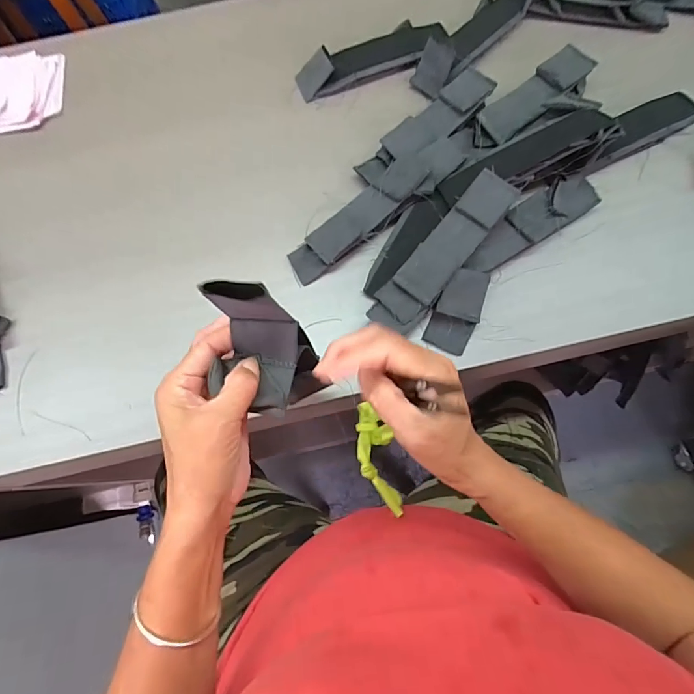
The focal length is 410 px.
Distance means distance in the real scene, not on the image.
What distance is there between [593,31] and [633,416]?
80.0cm

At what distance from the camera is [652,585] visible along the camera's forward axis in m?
0.278

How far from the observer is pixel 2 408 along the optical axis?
0.431 m

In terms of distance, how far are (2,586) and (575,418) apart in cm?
118.3

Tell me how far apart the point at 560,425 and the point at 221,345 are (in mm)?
1071

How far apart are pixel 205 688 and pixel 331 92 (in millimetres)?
616

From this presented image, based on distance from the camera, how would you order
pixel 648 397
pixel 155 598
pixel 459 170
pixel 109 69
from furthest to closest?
pixel 648 397 > pixel 109 69 > pixel 459 170 > pixel 155 598

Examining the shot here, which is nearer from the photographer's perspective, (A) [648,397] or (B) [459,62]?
(B) [459,62]

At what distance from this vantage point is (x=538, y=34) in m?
0.533

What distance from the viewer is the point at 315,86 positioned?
51.4 cm

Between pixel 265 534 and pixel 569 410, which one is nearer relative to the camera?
pixel 265 534

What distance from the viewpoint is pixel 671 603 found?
27.2 centimetres

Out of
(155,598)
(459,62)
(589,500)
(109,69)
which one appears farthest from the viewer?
(589,500)

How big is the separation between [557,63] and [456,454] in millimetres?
489

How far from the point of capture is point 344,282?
17.72 inches

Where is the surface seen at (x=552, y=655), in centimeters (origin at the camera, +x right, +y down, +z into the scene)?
(10.7, 16.1, 21.3)

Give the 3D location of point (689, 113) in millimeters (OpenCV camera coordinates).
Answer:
(403, -274, 480)

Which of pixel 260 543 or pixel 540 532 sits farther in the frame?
pixel 260 543

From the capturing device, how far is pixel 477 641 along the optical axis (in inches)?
8.97

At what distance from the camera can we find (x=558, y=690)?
0.197 metres

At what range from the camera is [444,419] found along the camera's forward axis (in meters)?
0.250

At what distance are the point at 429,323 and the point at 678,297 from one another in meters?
0.282

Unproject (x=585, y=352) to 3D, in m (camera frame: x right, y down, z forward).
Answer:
(0.262, 0.006, 0.449)
